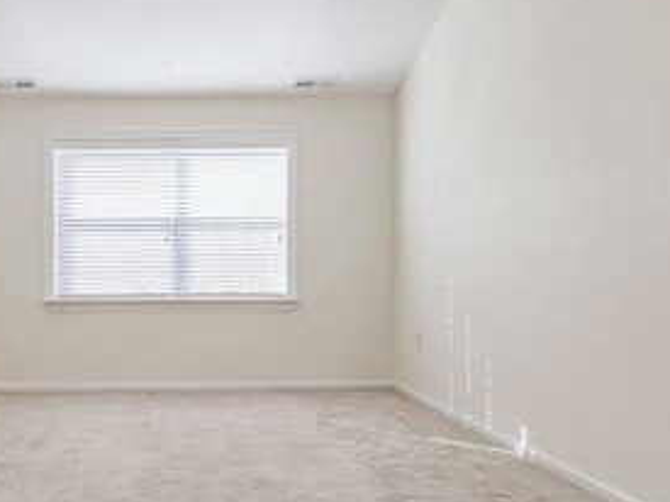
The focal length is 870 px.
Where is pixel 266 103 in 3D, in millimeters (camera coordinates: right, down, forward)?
(-517, -1086, 6432)

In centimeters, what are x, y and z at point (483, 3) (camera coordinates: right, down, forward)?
(74, -128, 475)

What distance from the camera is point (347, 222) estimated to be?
6483mm

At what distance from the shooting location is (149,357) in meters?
6.17

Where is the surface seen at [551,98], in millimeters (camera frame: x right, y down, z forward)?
(884, -643, 3927)

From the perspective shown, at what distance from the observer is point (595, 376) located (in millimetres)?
3548

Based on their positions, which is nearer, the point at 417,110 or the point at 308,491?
the point at 308,491

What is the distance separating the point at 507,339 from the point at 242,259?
249 centimetres

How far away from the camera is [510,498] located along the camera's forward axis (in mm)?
3410

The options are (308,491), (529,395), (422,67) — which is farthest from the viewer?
(422,67)

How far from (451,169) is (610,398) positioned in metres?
2.11

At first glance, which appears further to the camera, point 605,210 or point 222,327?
point 222,327

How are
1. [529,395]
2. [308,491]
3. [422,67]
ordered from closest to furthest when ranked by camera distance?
[308,491], [529,395], [422,67]

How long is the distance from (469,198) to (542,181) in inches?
37.0

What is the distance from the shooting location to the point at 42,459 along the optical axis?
377 cm

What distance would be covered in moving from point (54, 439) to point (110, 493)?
117cm

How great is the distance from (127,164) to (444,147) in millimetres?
2317

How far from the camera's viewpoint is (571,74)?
147 inches

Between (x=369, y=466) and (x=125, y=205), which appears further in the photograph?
(x=125, y=205)

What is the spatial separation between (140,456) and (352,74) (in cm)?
327

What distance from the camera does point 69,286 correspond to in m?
6.13

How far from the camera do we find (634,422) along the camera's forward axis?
3276 millimetres

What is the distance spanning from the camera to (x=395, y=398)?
6.06 metres
